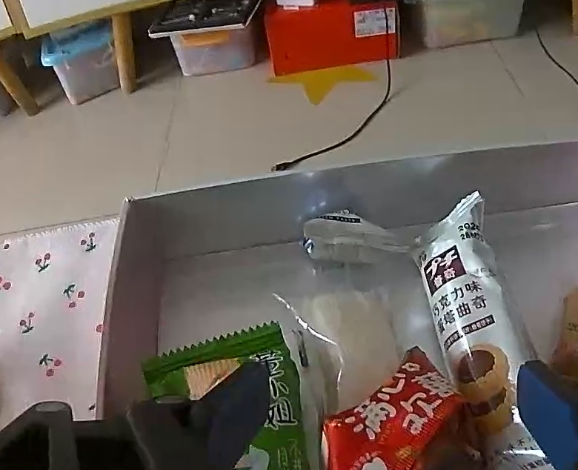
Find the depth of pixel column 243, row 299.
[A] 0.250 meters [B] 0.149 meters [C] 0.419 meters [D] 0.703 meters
A

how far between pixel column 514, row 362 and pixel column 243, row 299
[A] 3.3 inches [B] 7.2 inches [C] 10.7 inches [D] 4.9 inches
D

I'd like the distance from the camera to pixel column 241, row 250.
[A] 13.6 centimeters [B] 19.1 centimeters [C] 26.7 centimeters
C

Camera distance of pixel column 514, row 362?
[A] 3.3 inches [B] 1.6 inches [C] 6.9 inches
C

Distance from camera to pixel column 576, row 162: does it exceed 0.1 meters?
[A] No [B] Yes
B

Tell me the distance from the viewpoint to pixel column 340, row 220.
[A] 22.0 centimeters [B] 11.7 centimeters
A

